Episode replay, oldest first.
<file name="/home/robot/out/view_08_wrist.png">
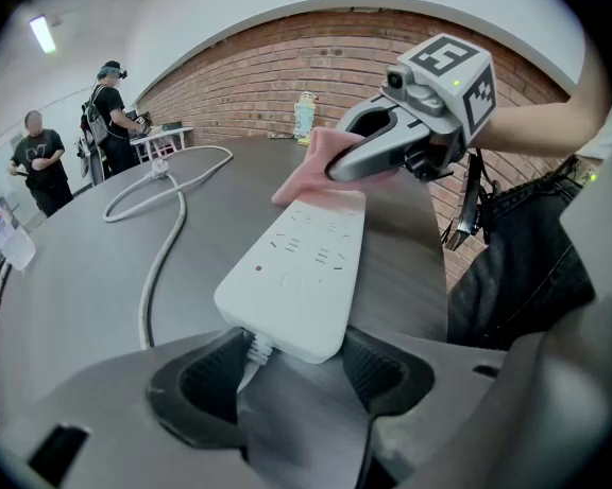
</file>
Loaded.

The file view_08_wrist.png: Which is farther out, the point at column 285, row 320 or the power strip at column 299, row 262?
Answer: The power strip at column 299, row 262.
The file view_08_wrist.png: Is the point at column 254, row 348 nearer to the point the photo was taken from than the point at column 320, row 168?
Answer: Yes.
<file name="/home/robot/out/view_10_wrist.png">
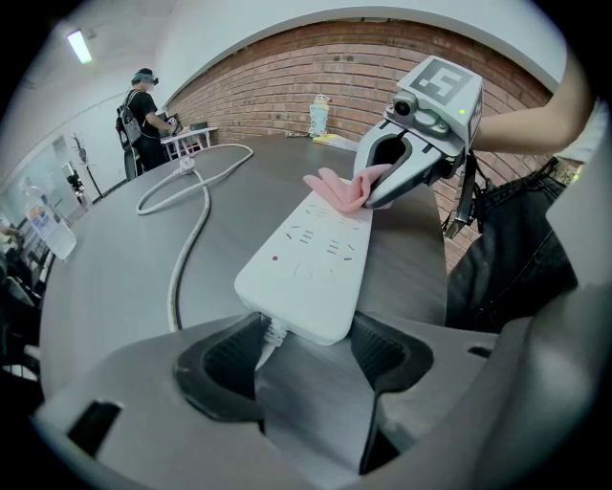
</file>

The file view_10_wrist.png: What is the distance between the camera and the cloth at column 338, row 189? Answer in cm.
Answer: 16.4 cm.
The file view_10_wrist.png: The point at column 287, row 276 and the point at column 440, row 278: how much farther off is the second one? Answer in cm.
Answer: 4.1 cm.
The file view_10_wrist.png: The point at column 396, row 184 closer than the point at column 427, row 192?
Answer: Yes.
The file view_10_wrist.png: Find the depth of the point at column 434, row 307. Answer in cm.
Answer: 11.7 cm.
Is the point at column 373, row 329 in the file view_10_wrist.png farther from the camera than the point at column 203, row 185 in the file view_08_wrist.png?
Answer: No.
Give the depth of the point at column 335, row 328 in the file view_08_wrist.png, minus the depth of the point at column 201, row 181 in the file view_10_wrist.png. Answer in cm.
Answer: -15.9 cm.
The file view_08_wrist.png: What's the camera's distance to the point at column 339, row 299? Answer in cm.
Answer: 10.2 cm.
